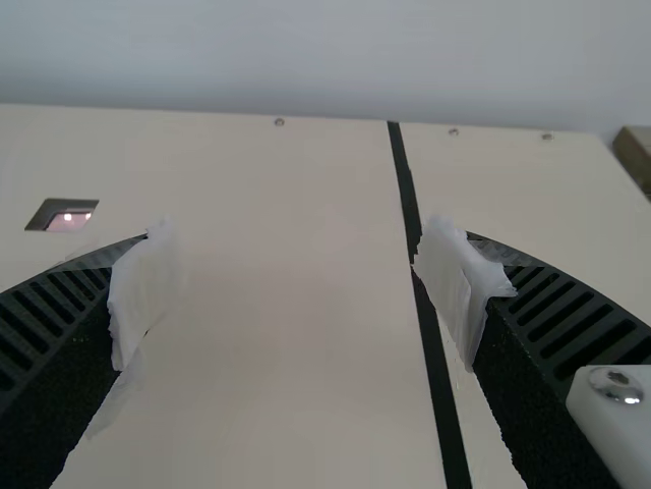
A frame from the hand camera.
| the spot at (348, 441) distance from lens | 299 mm |
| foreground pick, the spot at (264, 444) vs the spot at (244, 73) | The spot at (264, 444) |
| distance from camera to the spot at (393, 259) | 418 mm |
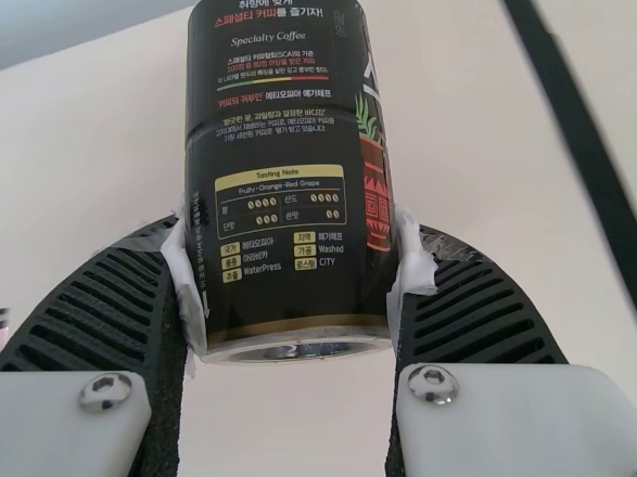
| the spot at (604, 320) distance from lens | 198 mm |
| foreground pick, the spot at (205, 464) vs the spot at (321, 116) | The spot at (321, 116) |
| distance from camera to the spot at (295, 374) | 222 mm |
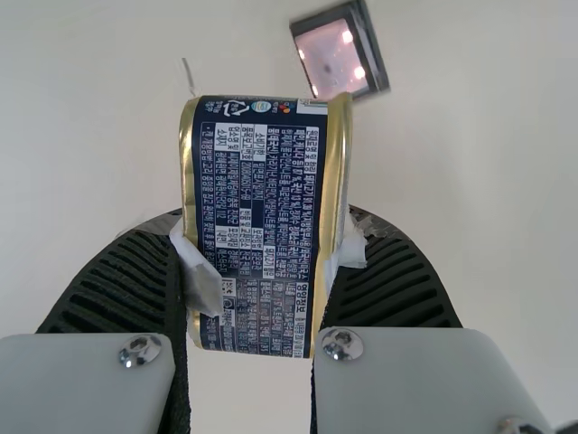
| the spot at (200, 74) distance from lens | 220 mm |
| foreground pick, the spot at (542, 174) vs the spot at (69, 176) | The spot at (69, 176) |
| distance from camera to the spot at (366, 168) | 247 mm |
